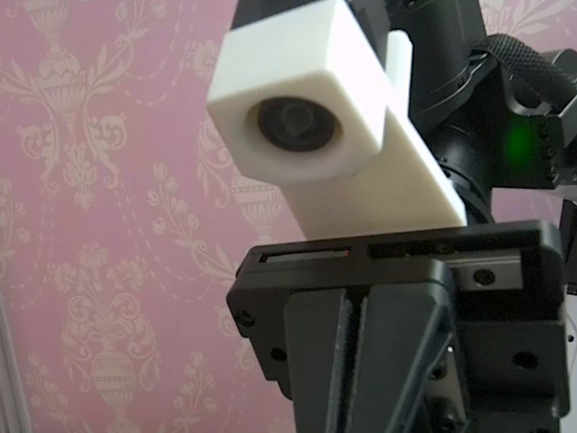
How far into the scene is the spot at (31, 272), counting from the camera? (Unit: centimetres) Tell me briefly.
Around 81.7 cm.
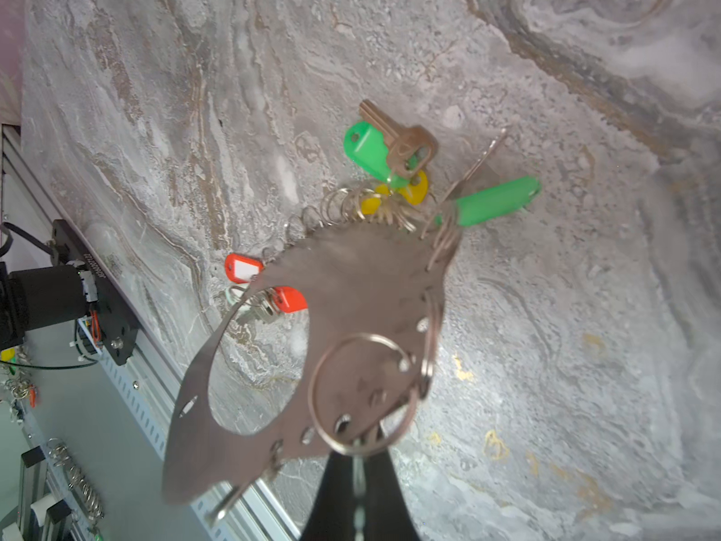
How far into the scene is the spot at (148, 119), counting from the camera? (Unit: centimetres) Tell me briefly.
Around 27.6 cm.
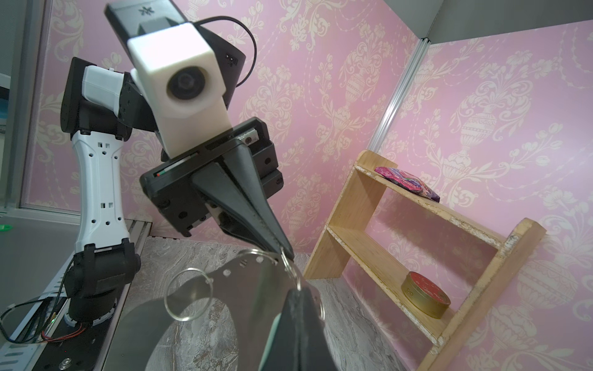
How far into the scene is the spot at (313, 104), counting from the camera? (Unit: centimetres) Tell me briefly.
Around 76.3 cm.
